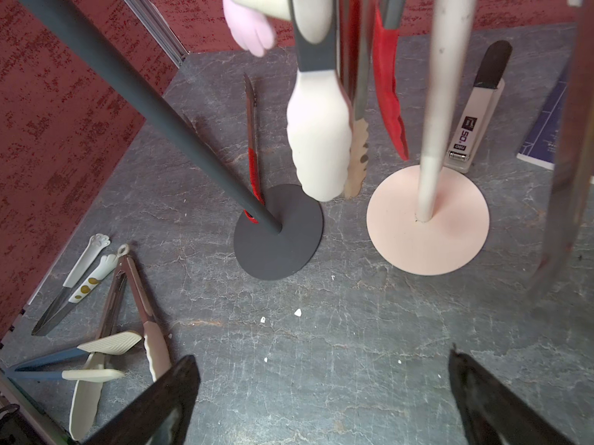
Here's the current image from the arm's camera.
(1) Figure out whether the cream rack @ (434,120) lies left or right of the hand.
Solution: Right.
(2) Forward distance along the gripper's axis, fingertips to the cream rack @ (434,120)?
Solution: Approx. 12.3 centimeters.
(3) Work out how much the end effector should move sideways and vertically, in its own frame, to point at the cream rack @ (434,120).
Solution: Right 7.4 centimeters / up 6.9 centimeters.
